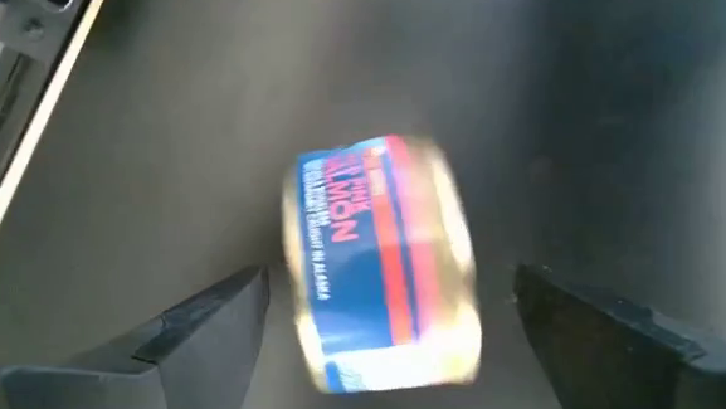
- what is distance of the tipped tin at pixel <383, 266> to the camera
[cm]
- 9.3cm from the camera.
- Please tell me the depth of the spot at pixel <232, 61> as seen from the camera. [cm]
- 17.6cm.
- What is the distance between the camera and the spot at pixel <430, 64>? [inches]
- It's 7.3in away.
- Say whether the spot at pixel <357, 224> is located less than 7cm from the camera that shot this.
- no
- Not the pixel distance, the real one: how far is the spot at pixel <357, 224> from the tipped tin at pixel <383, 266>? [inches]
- roughly 0.4in
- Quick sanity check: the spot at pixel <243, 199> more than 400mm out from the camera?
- no
